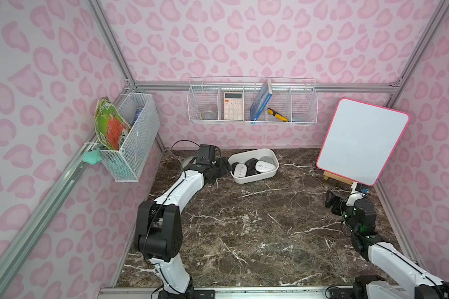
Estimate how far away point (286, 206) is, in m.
0.99
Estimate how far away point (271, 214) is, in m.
0.97
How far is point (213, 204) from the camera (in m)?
1.00
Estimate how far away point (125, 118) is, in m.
0.83
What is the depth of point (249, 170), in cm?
110.3
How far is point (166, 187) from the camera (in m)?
1.07
